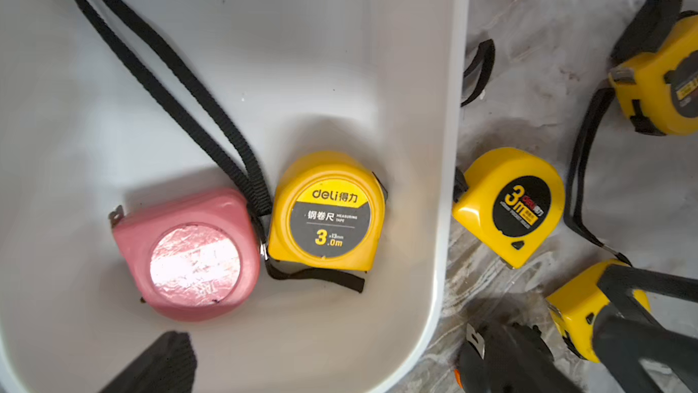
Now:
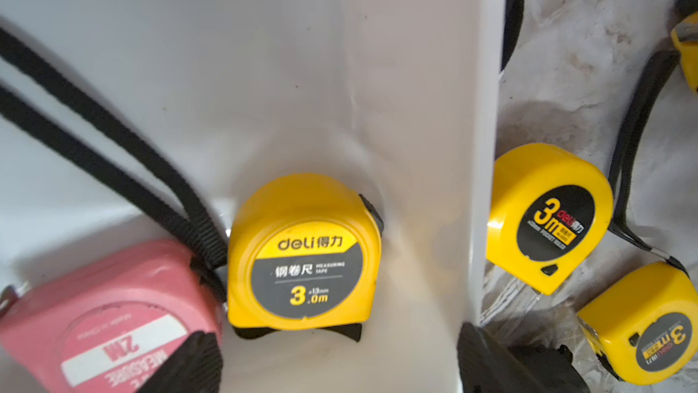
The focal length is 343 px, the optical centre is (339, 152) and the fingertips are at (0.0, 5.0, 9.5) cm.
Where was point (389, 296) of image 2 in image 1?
[387, 254]
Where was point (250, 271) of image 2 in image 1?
[290, 210]
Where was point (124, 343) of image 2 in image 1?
[195, 256]
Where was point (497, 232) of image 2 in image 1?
[477, 210]
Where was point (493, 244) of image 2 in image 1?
[474, 217]
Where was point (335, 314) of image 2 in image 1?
[346, 259]
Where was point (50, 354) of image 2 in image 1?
[145, 255]
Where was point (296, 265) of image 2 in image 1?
[323, 212]
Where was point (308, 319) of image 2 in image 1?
[326, 259]
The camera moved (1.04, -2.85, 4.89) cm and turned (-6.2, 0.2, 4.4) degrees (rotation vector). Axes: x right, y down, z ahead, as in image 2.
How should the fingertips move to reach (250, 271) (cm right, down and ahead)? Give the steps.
Same point in image 1: (290, 210)
Lens distortion: small
Without the rotation = (290, 210) rotated by (6.2, -0.2, -4.4) degrees = (293, 176)
Parallax in y = 176 - 271 = -95 px
Pixels from centre = 176 - 152 = 24 px
Depth = (focal length × move down - pixels from centre × move ahead) / parallax = (343 × (-2.85) - 24 × 4.89) / (-95) = (-977.55 - 117.36) / (-95) = -1094.91 / (-95) = 11.5 cm
Right of the camera ≈ -3.0 cm
Down from the camera ≈ 3.7 cm
From the fingertips = (right, down, depth) - fingertips = (-3.0, 3.7, 11.5) - (0.0, 5.0, 9.5) = (-3.0, -1.3, 2.0) cm
Would closing now pinch that exact spot? no
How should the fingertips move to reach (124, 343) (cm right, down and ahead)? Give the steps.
Same point in image 1: (195, 256)
Lens distortion: small
Without the rotation = (195, 256) rotated by (6.2, -0.2, -4.4) degrees = (204, 227)
Parallax in y = 227 - 343 = -116 px
Pixels from centre = 227 - 152 = 75 px
Depth = (focal length × move down - pixels from centre × move ahead) / parallax = (343 × (-2.85) - 75 × 4.89) / (-116) = (-977.55 - 366.75) / (-116) = -1344.3 / (-116) = 11.6 cm
Right of the camera ≈ -7.3 cm
Down from the camera ≈ 6.0 cm
From the fingertips = (right, down, depth) - fingertips = (-7.3, 6.0, 11.6) - (0.0, 5.0, 9.5) = (-7.3, 1.0, 2.1) cm
Would closing now pinch that exact spot? no
